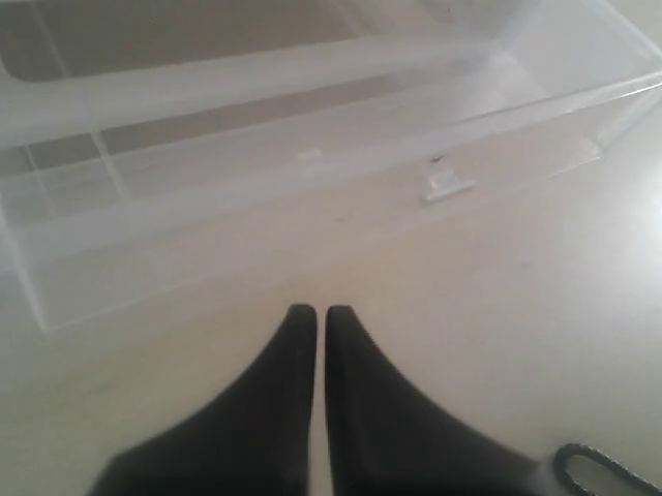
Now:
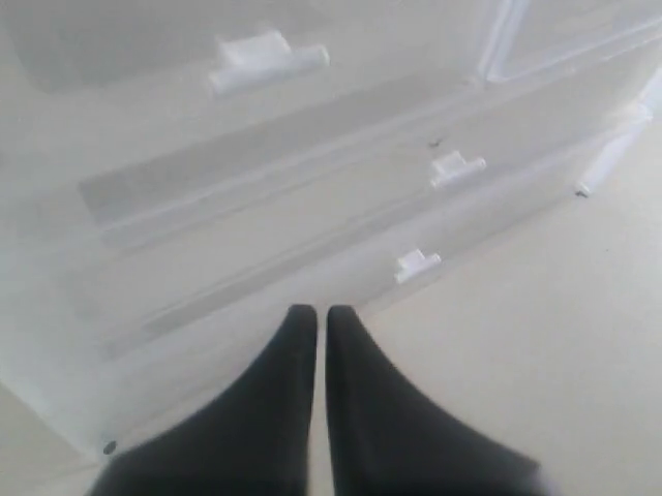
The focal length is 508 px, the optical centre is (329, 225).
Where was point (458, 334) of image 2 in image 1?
[345, 240]
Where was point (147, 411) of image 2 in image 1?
[33, 266]
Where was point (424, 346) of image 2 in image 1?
[313, 246]
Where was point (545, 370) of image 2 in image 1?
[415, 276]
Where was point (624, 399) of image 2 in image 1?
[475, 305]
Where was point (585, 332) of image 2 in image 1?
[453, 251]
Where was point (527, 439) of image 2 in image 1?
[391, 327]
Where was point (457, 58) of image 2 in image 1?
out of view
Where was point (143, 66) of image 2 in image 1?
out of view
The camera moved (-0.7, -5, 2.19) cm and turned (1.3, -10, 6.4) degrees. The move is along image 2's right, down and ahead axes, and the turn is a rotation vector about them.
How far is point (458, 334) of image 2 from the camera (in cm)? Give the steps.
Same point in image 1: (345, 240)
Lens distortion: small
With the camera's turn undone = (345, 240) rotated by (-1.3, 10, -6.4) degrees = (437, 245)
Shift in y = 245 - 334 = -89 px
Pixels from centre = 245 - 225 = 20 px
Depth = (focal length · move down - pixels from centre · move ahead) / shift = (508 · (-5) - 20 · 2.19) / (-89) = (-2540 - 43.8) / (-89) = -2583.8 / (-89) = 29.0 cm
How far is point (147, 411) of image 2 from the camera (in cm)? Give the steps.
Same point in image 1: (33, 266)
Lens distortion: small
With the camera's turn undone = (33, 266) rotated by (-1.3, 10, -6.4) degrees = (147, 300)
Shift in y = 300 - 411 = -111 px
Pixels from centre = 300 - 225 = 75 px
Depth = (focal length · move down - pixels from centre · move ahead) / shift = (508 · (-5) - 75 · 2.19) / (-111) = (-2540 - 164.25) / (-111) = -2704.25 / (-111) = 24.4 cm
